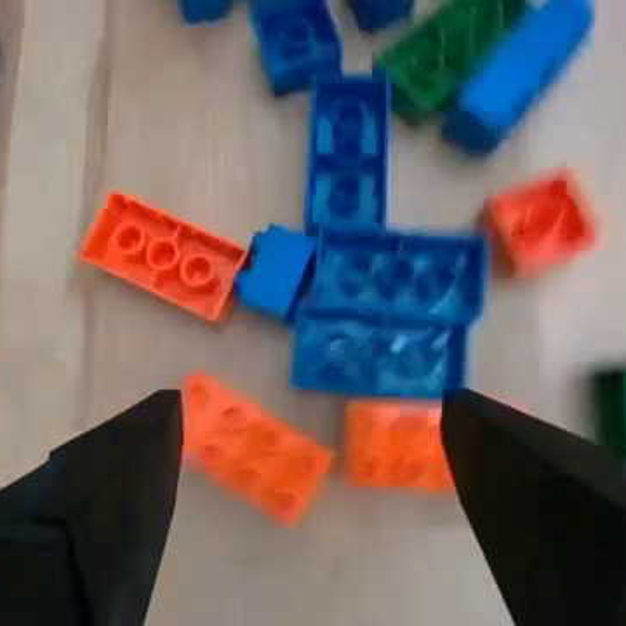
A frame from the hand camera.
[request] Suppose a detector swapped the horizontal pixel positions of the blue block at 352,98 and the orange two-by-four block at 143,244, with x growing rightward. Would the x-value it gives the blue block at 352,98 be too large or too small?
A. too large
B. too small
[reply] B. too small
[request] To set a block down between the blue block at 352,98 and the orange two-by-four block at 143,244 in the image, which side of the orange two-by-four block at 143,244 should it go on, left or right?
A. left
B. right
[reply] B. right
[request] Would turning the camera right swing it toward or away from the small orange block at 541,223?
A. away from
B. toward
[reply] B. toward
